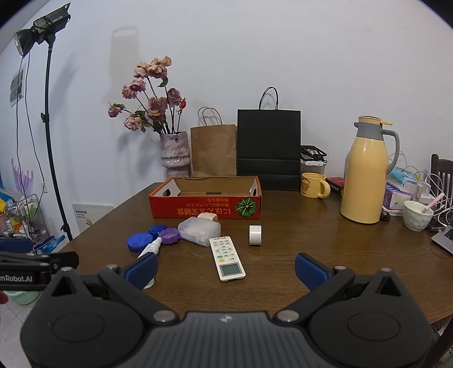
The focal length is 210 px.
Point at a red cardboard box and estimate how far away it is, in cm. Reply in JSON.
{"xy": [230, 197], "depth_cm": 57.1}
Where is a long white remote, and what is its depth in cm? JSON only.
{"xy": [228, 265], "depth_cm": 38.2}
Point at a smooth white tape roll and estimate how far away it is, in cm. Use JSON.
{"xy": [255, 229], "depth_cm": 45.1}
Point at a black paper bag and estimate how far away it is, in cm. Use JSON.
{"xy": [268, 134], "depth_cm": 77.6}
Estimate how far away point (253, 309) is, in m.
0.295
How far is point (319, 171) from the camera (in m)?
0.792
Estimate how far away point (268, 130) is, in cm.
77.1
